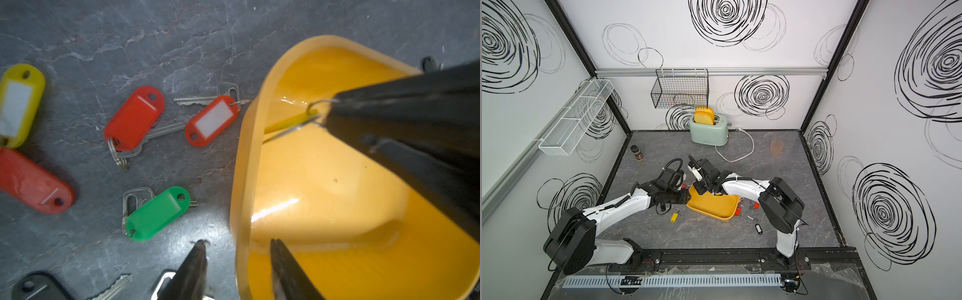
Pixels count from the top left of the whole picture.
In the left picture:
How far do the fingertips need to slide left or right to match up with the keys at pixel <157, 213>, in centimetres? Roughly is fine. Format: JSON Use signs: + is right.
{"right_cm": -6}
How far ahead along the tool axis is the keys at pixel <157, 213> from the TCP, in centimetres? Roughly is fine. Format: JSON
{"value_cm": 3}
